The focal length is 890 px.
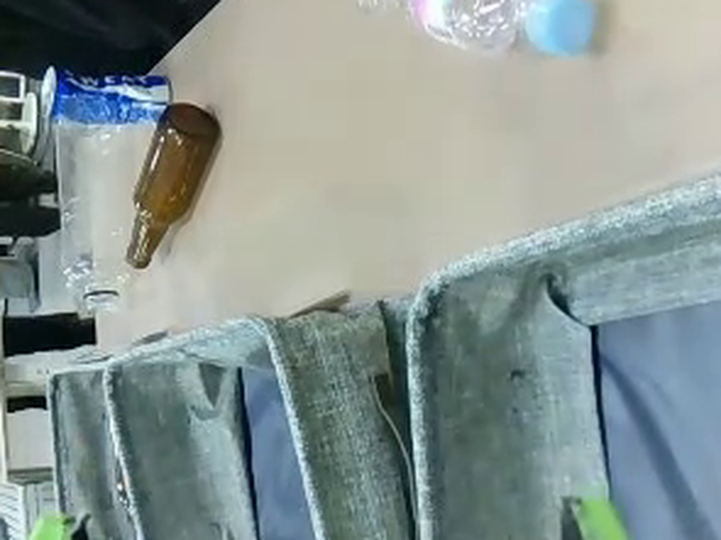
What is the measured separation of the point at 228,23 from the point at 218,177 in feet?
0.466

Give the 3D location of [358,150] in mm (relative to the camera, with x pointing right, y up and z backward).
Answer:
(-1, 82, -596)

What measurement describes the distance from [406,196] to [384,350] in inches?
3.99

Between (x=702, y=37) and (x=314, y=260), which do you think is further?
(x=314, y=260)

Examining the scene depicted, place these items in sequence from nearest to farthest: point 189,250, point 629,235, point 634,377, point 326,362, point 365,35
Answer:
point 629,235 → point 634,377 → point 326,362 → point 365,35 → point 189,250

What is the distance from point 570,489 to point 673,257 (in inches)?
5.09

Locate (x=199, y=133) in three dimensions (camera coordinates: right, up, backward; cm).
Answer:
(-14.4, 12.3, -77.2)

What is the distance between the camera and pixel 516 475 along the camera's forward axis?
16.75 inches

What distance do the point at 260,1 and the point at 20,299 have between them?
483.3 centimetres

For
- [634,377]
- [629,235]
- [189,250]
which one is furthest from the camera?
[189,250]

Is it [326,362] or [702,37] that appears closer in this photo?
[702,37]

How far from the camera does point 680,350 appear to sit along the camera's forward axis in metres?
0.370

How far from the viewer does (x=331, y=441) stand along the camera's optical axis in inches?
18.41

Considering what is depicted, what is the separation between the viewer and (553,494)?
424 mm

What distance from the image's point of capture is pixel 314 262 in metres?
0.646

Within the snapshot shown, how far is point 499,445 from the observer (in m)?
0.423

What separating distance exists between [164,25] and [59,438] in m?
0.501

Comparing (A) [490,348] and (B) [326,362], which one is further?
(B) [326,362]

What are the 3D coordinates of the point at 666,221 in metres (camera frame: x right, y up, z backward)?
(0.107, 0.017, -0.296)

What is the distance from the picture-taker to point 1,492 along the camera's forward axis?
7.895 ft

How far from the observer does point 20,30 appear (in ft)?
2.732

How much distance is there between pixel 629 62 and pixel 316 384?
0.233 metres

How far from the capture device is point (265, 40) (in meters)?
0.709
